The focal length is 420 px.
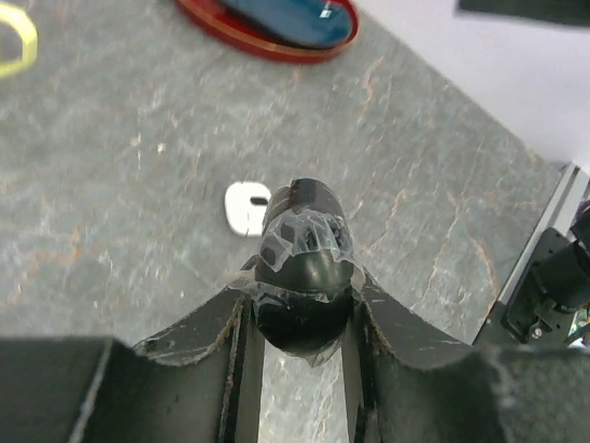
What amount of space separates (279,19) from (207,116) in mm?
211

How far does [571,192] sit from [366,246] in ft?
1.349

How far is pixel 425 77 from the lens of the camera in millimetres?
676

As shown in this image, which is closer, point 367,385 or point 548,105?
point 367,385

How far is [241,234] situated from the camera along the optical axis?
1.255 feet

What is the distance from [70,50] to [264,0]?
0.879ft

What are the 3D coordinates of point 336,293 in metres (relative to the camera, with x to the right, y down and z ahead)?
(0.011, 0.019, 0.110)

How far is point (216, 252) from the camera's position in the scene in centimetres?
37.5

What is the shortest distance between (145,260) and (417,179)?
33.6cm

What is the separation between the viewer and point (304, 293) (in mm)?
106

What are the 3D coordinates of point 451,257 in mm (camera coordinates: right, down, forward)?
(177, 40, 471)

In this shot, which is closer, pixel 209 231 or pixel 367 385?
pixel 367 385

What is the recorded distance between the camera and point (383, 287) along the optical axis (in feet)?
1.363

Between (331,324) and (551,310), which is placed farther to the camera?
(551,310)

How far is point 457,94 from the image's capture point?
2.233 feet

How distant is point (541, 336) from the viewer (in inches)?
17.15

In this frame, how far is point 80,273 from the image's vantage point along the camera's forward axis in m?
0.327
